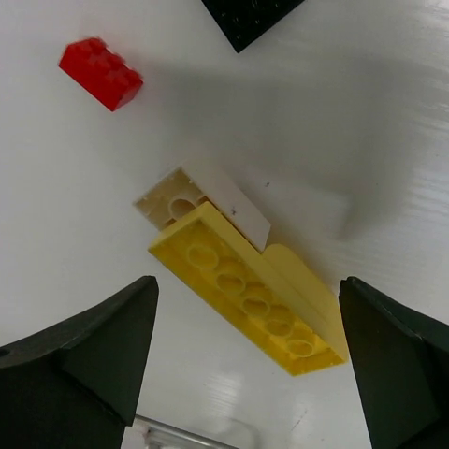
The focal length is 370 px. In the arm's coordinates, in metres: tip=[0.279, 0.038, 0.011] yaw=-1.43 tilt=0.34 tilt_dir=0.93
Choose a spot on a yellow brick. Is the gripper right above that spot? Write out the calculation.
Yellow brick: at (205, 252)
Going straight down, the gripper lands at: (247, 282)
Offset right in the image ≈ -0.016 m
Offset up in the image ≈ 0.013 m
Image right, in the arm's axes = (cos(yaw), sin(yaw)) = (cos(-1.43), sin(-1.43)) = (0.140, -0.990)
Image up, in the arm's axes = (-sin(yaw), cos(yaw)) = (0.990, 0.140)
Move = offset right × image right + offset up × image up = -0.016 × (0.140, -0.990) + 0.013 × (0.990, 0.140) = (0.011, 0.018) m
New position = tip + move = (0.279, 0.038) + (0.011, 0.018) = (0.290, 0.056) m
Length of the move = √(0.011² + 0.018²) = 0.021 m
Lined up (within 0.02 m)? 0.021 ≥ 0.02, so no
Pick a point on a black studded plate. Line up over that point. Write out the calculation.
Black studded plate: at (244, 19)
Going straight down, the gripper lands at: (247, 282)
Offset right in the image ≈ -0.006 m
Offset up in the image ≈ 0.090 m
Image right, in the arm's axes = (cos(yaw), sin(yaw)) = (cos(-1.43), sin(-1.43)) = (0.140, -0.990)
Image up, in the arm's axes = (-sin(yaw), cos(yaw)) = (0.990, 0.140)
Move = offset right × image right + offset up × image up = -0.006 × (0.140, -0.990) + 0.090 × (0.990, 0.140) = (0.088, 0.019) m
New position = tip + move = (0.279, 0.038) + (0.088, 0.019) = (0.367, 0.057) m
Length of the move = √(0.088² + 0.019²) = 0.090 m
Lined up before the move (within 0.02 m)? 0.090 ≥ 0.02, so no
